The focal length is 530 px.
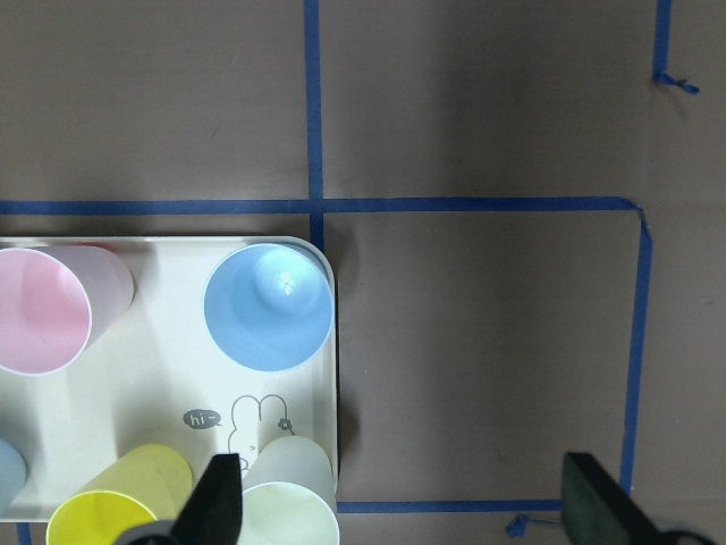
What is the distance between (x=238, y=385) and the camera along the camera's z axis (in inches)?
15.73

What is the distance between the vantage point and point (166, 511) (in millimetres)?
339

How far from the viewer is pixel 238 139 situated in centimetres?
36.7

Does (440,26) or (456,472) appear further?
(456,472)

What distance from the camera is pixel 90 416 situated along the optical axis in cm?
40.0

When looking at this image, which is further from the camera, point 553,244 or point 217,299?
point 553,244

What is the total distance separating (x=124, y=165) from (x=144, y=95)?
5.0 cm

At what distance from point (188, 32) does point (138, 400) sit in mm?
267

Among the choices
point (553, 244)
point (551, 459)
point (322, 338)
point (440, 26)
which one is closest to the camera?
point (322, 338)

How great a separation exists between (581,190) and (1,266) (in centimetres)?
37.9

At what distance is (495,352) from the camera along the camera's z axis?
15.66 inches

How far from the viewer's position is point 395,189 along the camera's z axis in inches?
14.76

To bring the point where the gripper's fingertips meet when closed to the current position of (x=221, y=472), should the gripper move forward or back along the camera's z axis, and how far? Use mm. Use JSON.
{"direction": "back", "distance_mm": 30}

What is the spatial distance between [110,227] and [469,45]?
0.282m

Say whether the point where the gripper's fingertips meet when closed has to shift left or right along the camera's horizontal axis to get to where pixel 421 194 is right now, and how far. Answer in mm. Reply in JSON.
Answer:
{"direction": "right", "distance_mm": 27}

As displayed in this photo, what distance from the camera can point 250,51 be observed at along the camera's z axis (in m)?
0.357

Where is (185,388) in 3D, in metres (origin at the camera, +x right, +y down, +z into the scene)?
(-0.137, 0.087, 0.399)

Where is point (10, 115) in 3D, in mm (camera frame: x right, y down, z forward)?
(-245, -110, 362)

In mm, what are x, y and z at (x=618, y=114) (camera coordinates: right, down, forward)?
(177, -112, 367)

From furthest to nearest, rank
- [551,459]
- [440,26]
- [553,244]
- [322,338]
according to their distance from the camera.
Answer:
[551,459] > [553,244] > [440,26] > [322,338]

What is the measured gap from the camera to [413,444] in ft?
1.348

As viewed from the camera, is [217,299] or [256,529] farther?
[256,529]

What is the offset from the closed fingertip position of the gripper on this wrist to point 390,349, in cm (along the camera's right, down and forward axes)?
(0.6, -0.1, 23.7)

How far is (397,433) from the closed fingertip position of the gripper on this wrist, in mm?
258

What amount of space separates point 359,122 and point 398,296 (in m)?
0.128

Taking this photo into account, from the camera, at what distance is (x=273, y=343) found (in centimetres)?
34.7

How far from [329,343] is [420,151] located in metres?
0.154
